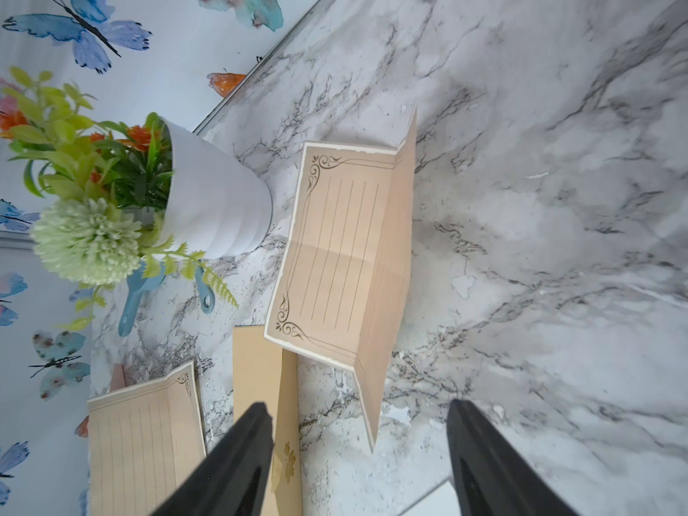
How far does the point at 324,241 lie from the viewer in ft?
0.927

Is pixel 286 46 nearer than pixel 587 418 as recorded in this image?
No

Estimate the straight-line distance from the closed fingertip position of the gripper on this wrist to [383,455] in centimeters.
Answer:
16.8

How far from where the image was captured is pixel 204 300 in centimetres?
41.5

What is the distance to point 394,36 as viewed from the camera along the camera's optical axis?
0.257 metres

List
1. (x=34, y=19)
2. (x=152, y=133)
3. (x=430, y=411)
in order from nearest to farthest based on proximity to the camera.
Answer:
(x=430, y=411)
(x=152, y=133)
(x=34, y=19)

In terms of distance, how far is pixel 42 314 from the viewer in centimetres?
73.5

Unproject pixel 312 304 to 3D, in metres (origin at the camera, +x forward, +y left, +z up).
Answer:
(0.275, 0.029, -0.041)

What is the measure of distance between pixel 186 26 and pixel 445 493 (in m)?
0.521

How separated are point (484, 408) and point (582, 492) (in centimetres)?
5.8

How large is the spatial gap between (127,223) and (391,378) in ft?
0.745

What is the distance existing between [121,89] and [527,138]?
0.519 meters

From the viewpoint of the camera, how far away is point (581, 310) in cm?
16.3

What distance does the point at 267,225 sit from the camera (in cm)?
33.5

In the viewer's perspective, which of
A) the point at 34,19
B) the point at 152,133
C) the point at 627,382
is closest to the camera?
the point at 627,382

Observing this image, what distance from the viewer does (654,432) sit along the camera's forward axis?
0.141 m

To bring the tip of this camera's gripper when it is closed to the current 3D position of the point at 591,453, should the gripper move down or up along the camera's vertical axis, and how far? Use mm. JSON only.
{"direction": "down", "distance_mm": 51}

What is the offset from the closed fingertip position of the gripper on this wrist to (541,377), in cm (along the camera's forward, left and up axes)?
(7.6, -11.7, -1.7)

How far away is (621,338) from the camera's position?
0.152m

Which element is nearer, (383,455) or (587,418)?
(587,418)

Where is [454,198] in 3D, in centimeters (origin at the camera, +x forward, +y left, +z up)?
(21.3, -8.3, 4.2)

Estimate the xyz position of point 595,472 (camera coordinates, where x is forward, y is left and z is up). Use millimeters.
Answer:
(154, -138, -109)

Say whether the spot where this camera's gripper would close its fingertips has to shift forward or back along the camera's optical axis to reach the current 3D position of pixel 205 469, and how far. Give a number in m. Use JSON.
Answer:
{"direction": "back", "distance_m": 0.027}

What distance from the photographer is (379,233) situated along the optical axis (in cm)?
24.8

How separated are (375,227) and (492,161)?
0.102 m

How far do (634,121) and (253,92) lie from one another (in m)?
0.390
